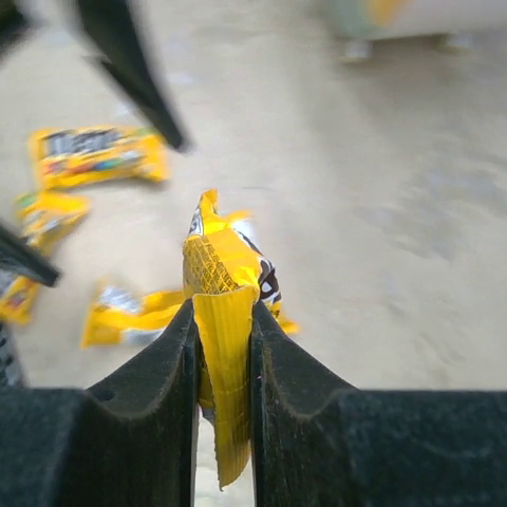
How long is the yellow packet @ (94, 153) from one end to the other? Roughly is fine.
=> At full length, the yellow packet @ (94, 153) measures close to 13 cm.
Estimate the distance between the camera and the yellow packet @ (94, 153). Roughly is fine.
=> Measured from the camera, the yellow packet @ (94, 153) is 44 cm away.
